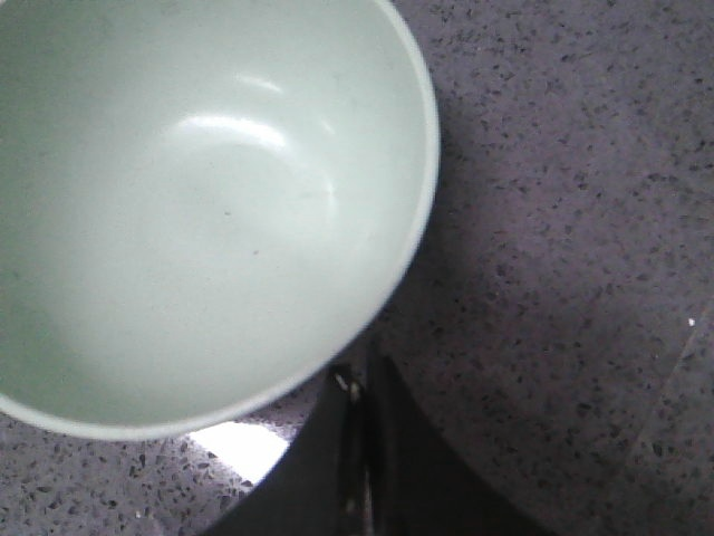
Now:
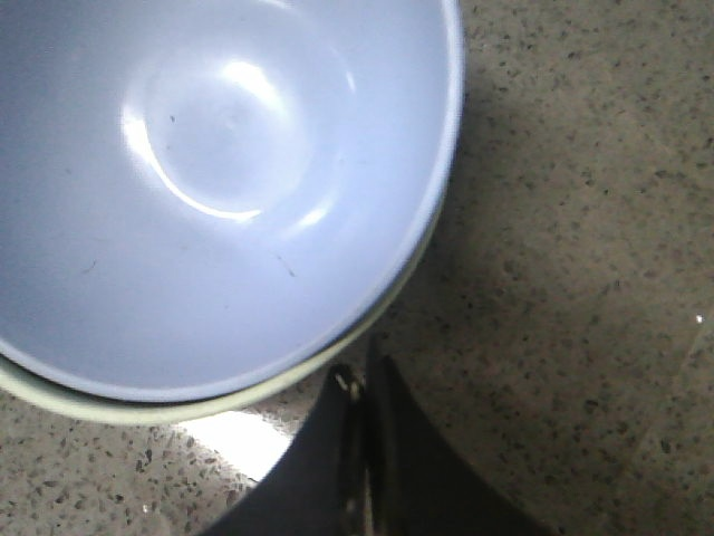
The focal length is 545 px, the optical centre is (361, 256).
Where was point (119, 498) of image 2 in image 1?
[113, 503]
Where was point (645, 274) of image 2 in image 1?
[637, 277]
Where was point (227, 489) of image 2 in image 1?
[220, 494]
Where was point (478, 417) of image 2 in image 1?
[471, 420]
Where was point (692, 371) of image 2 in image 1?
[684, 374]
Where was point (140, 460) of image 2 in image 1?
[133, 465]
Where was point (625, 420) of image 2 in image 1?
[617, 423]
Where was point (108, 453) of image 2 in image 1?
[102, 459]
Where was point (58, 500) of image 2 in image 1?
[51, 506]
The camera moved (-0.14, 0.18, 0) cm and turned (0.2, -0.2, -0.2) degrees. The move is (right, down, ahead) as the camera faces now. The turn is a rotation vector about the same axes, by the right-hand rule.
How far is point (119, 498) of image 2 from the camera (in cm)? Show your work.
Same point in image 1: (113, 503)
Lens distortion: small
Corrected for the turn = (113, 503) rotated by (-0.2, 0.2, 0.2) degrees = (114, 504)
Disparity in y = 504 - 498 = 6 px, too small to triangulate
Depth ~ 15.9 cm
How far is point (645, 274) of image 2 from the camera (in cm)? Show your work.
Same point in image 1: (637, 277)
Lens distortion: small
Corrected for the turn = (637, 277) rotated by (-0.2, 0.2, 0.2) degrees = (639, 280)
Disparity in x = 639 - 645 = -6 px, too small to triangulate
Depth ~ 16.4 cm
